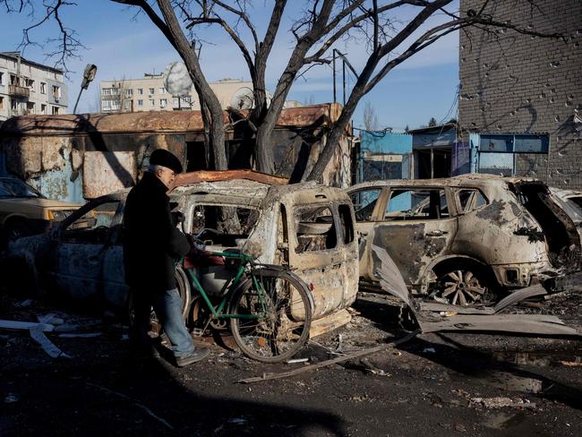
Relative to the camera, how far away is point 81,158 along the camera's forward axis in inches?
533

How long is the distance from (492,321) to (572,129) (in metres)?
9.57

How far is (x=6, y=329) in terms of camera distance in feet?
19.7

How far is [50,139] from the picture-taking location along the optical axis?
13617 millimetres

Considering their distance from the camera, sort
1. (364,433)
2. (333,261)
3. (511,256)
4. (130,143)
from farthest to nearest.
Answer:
(130,143), (511,256), (333,261), (364,433)

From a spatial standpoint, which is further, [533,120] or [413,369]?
[533,120]

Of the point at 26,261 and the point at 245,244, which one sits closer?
the point at 245,244

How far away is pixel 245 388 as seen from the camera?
15.0ft

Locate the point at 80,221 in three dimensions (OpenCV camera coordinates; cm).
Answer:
(-276, 4, 747)

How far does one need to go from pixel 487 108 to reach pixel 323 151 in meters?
7.20

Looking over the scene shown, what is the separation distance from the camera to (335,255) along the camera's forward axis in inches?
230

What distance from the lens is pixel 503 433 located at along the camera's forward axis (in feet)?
12.4

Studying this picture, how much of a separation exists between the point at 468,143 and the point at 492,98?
1473 millimetres

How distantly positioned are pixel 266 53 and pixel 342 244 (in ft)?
17.7

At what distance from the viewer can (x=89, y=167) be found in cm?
1350

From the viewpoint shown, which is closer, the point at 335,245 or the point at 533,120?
the point at 335,245

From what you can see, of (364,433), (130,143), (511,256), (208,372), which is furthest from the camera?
(130,143)

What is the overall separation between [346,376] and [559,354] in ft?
7.65

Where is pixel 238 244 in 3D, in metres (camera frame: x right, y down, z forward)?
(-0.52, 0.26, 5.64)

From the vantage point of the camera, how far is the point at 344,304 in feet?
19.9

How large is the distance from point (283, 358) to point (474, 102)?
1251 centimetres

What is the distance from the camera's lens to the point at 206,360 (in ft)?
17.3

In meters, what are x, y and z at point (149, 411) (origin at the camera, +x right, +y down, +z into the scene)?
(-1.00, 1.37, 4.04)
